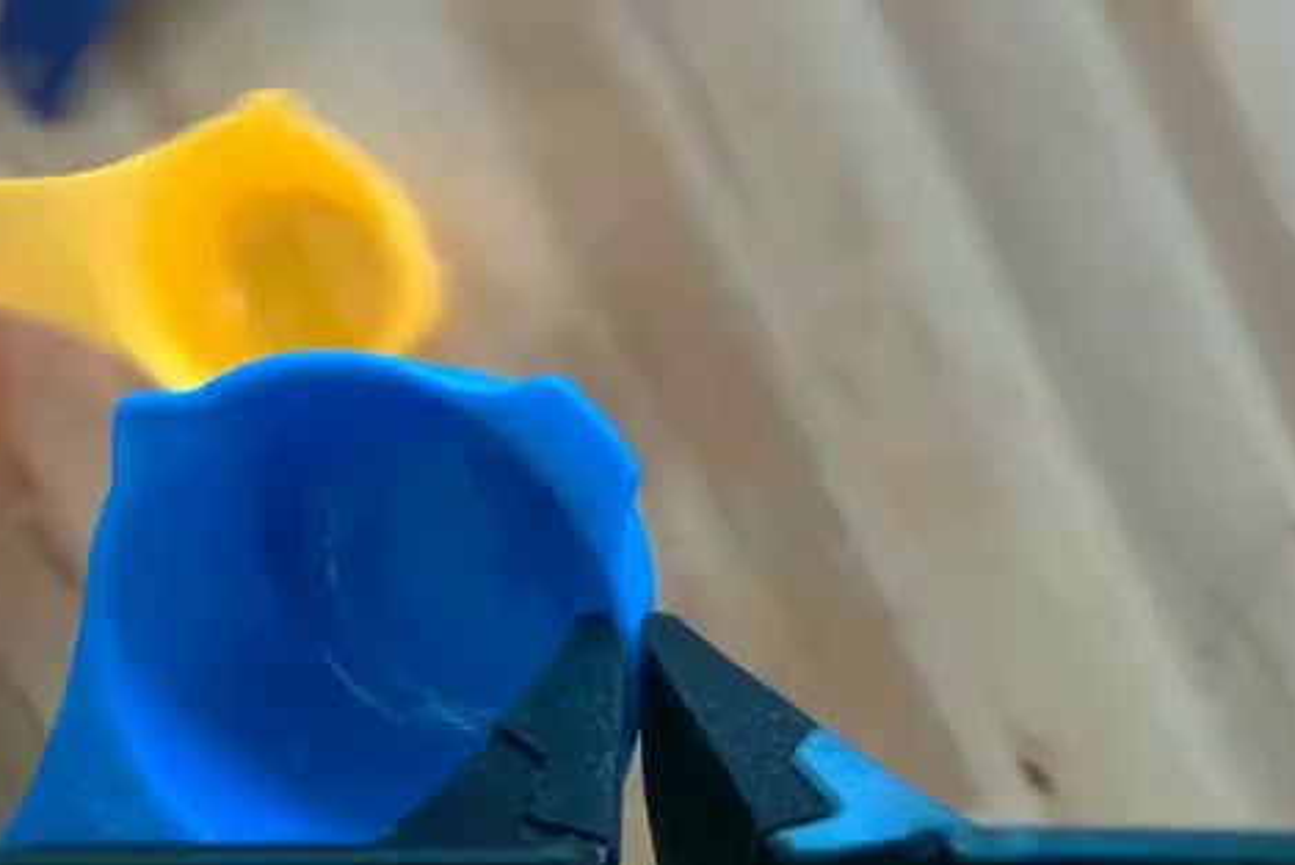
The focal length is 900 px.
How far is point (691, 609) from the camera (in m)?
0.250
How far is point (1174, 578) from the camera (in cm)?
22.8
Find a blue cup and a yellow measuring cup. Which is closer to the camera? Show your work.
Blue cup: at (368, 529), depth: about 13.6 cm
Yellow measuring cup: at (227, 250), depth: about 24.0 cm
Comparison: 13.6 < 24.0
Closer to the camera: blue cup
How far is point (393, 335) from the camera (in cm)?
20.8
